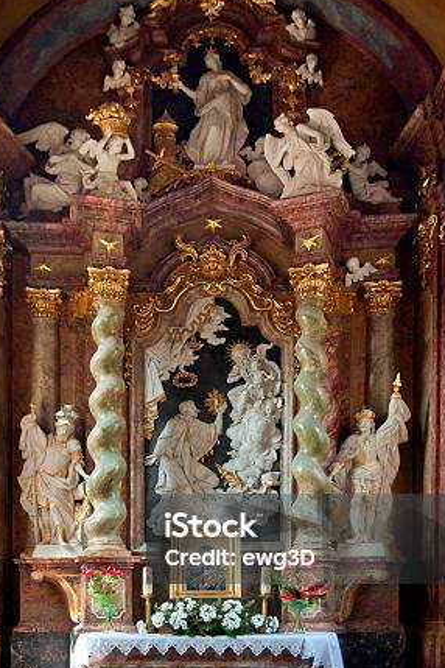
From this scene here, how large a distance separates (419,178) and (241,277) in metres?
2.07

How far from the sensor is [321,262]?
43.0 feet

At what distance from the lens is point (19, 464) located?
1340 centimetres

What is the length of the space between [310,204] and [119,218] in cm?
188

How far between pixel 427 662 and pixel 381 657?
0.43 m

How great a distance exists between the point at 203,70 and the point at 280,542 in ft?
16.5

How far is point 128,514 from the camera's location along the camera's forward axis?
43.6 feet

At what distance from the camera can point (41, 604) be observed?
12991mm

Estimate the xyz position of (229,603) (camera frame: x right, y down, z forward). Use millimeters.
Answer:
(63, 2429, 11986)

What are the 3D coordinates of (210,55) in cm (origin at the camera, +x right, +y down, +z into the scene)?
(-12, -289, 1400)

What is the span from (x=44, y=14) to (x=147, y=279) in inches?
116

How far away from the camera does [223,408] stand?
1353 centimetres

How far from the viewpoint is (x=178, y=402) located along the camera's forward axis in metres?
13.6

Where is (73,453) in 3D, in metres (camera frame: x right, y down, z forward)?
(-1.47, 1.18, 13.15)

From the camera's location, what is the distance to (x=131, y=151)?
13.4 metres

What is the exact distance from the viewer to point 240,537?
13.2 meters

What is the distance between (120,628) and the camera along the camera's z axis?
1246 cm

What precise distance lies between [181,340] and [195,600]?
2691 mm
